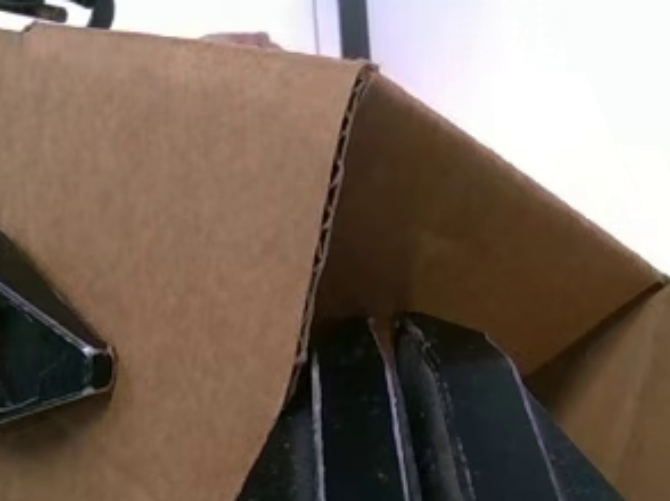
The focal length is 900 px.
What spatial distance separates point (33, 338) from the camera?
10.5cm

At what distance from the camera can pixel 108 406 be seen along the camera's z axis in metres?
0.103

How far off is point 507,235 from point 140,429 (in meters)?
0.048

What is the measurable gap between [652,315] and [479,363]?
0.114ft

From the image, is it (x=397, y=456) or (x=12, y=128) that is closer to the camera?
(x=397, y=456)

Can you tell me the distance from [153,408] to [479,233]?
43 millimetres

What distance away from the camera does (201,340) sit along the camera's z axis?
0.091m

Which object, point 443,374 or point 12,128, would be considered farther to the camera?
point 12,128

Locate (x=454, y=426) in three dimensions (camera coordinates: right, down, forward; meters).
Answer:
(0.010, 0.015, 0.075)

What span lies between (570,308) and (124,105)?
0.061 m

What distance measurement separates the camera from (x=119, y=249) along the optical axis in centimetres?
10.3

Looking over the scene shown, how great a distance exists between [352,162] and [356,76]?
0.035ft

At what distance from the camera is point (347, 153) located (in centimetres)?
8.5

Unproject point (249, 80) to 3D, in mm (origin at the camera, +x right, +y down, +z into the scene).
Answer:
(-8, -16, 88)

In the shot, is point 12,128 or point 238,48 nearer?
point 238,48

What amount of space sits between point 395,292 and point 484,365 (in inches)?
0.88

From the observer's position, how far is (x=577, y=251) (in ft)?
0.359

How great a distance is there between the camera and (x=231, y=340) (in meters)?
0.087

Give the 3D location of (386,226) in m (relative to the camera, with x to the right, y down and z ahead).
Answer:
(0.006, -0.002, 0.098)

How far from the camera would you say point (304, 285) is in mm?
80

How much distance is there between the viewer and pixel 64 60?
0.375 ft
